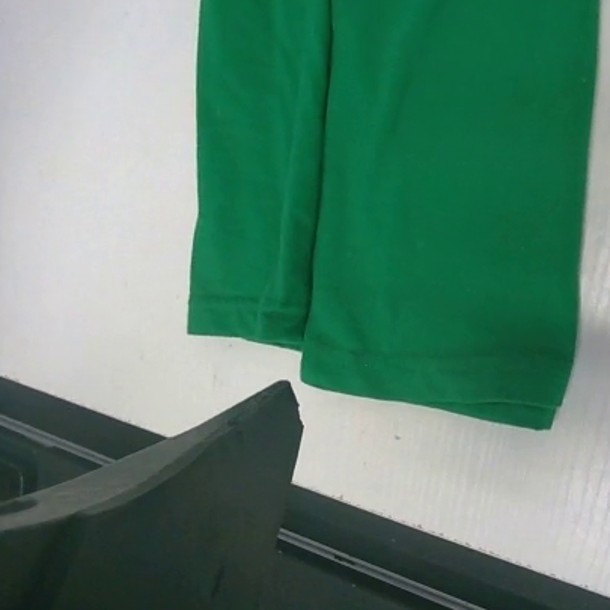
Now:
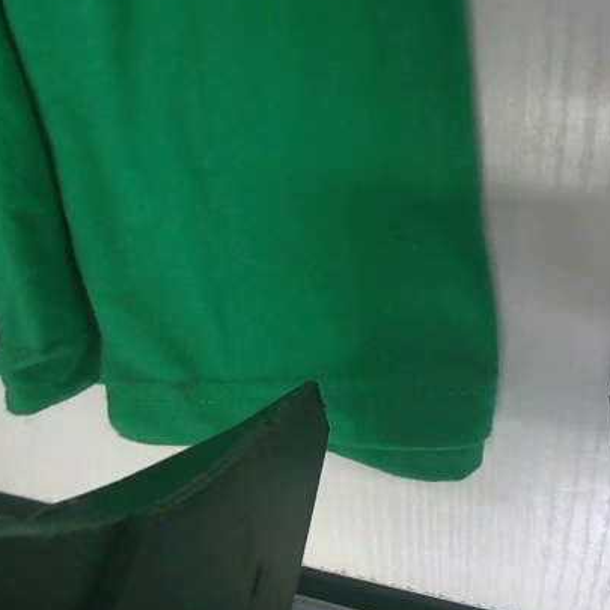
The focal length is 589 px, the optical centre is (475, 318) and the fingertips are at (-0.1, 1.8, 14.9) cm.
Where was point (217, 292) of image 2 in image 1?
[396, 294]
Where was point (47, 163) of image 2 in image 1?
[317, 197]
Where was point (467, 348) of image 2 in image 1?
[556, 345]
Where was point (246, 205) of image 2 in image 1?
[428, 244]
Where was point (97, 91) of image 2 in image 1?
[357, 170]
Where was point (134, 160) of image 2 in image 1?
[366, 210]
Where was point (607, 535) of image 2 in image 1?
out of view
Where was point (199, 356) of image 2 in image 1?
[372, 335]
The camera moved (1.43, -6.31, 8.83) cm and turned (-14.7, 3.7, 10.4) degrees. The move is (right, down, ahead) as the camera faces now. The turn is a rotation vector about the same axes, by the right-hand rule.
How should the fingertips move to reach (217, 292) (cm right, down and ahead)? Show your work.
Match in image 1: (396, 294)
Lens distortion: small
Without the rotation = (396, 294) rotated by (14.7, -3.7, -10.4) degrees = (335, 157)
Shift in y = 157 − 292 = -135 px
Pixels from centre = 157 − 318 = -161 px
Depth = (focal length × move down − pixels from centre × move ahead) ÷ shift = (589 × (-6.31) − (-161) × 8.83) ÷ (-135) = (-3716.59 − (-1421.63)) ÷ (-135) = -2294.96 ÷ (-135) = 17.0 cm
Right of the camera = (x − centre x) × depth ÷ focal length = (217 − 475) × 17.0 ÷ 589 = -7.4 cm
Down from the camera = (y − centre y) × depth ÷ focal length = (292 − 318) × 17.0 ÷ 589 = -0.8 cm
Offset = (right, down, depth) − fingertips = (-7.4, -0.8, 17.0) − (-0.1, 1.8, 14.9) = (-7.3, -2.6, 2.1) cm
Would closing now pinch that exact spot? no
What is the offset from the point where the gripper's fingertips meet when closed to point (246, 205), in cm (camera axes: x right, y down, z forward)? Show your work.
Match in image 1: (428, 244)
Lens distortion: small
Without the rotation = (428, 244) rotated by (14.7, -3.7, -10.4) degrees = (357, 96)
Shift in x = 357 − 246 = 111 px
Pixels from centre = 357 − 475 = -118 px
Depth = (focal length × move right − pixels from centre × move ahead) ÷ shift = (589 × 1.43 − (-118) × 8.83) ÷ 111 = (842.27 − (-1041.94)) ÷ 111 = 1884.21 ÷ 111 = 17.0 cm
Right of the camera = (x − centre x) × depth ÷ focal length = (246 − 475) × 17.0 ÷ 589 = -6.6 cm
Down from the camera = (y − centre y) × depth ÷ focal length = (205 − 318) × 17.0 ÷ 589 = -3.3 cm
Offset = (right, down, depth) − fingertips = (-6.6, -3.3, 17.0) − (-0.1, 1.8, 14.9) = (-6.5, -5.1, 2.1) cm
Would closing now pinch that exact spot? no
